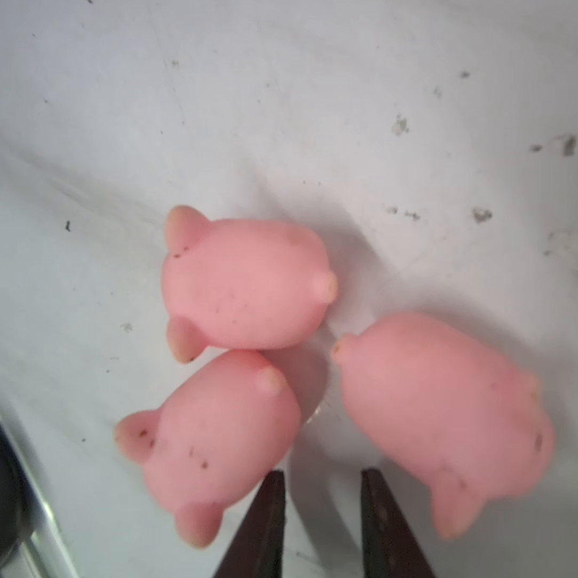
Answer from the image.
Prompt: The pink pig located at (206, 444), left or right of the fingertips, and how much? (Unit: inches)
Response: 1.1 inches left.

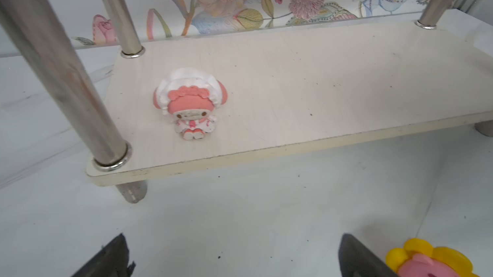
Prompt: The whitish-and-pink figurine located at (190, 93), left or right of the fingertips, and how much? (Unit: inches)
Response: 1.3 inches left.

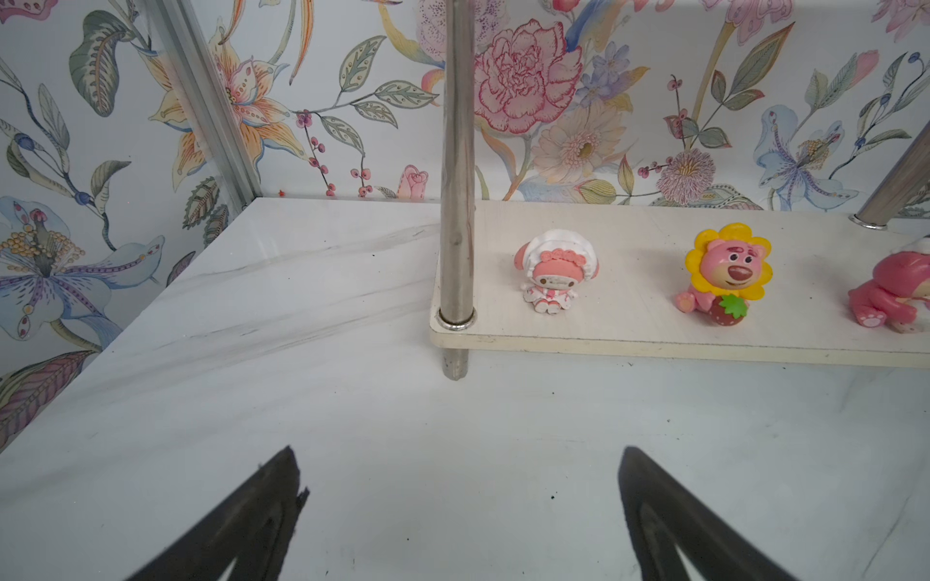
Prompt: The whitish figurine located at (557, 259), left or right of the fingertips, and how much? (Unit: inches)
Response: 2.6 inches right.

